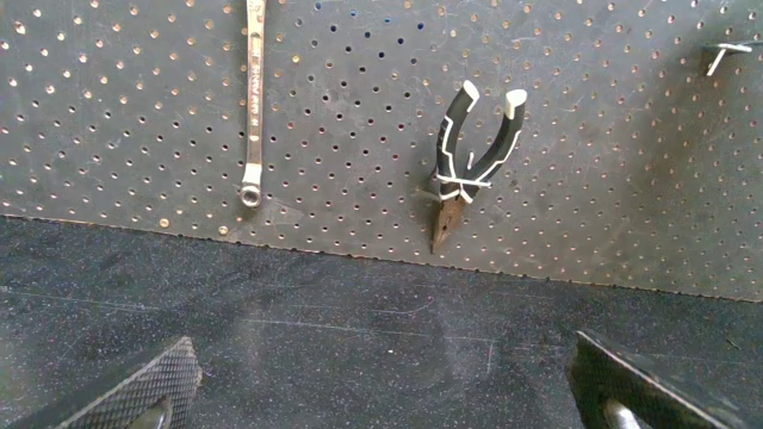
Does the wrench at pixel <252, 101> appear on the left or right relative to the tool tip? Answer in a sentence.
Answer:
Compared with the jaws, the wrench at pixel <252, 101> is off to the left.
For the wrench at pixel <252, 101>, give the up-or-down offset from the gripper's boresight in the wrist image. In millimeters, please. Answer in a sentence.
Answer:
Aligning the fingers with the wrench at pixel <252, 101>, as seen in the wrist camera, takes a vertical move of 19 mm up.
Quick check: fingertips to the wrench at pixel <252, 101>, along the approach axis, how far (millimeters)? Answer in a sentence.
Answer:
The fingertips would draw even with the wrench at pixel <252, 101> after a forward move of 234 mm.
